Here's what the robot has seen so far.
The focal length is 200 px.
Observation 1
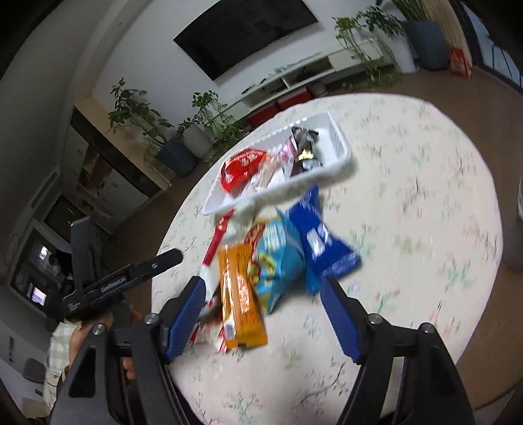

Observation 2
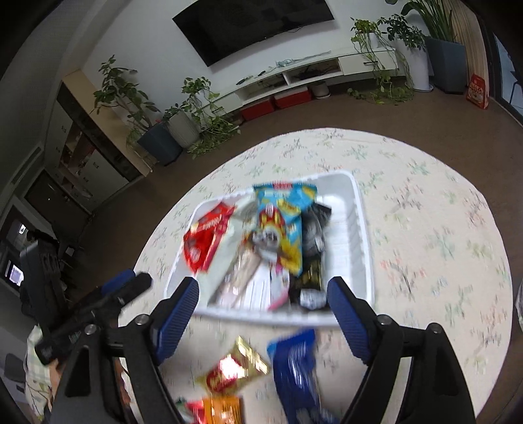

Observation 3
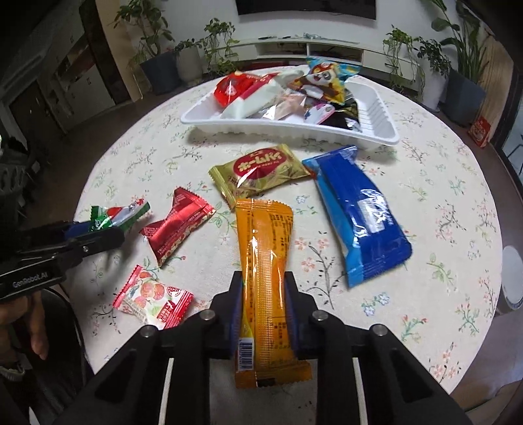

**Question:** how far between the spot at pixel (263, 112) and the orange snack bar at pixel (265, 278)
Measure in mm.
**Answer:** 219 millimetres

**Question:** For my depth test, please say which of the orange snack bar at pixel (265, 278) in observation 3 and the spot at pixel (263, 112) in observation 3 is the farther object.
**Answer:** The spot at pixel (263, 112) in observation 3

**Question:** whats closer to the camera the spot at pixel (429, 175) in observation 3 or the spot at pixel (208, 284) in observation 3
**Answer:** The spot at pixel (208, 284) in observation 3

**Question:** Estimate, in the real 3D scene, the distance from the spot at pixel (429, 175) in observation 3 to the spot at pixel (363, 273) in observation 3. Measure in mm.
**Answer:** 168 millimetres

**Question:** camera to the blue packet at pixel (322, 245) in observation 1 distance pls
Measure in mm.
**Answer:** 188 millimetres

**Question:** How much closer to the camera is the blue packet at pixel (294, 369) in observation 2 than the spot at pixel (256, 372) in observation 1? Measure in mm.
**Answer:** 21 millimetres

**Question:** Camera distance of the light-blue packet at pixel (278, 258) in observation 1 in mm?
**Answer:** 172 millimetres

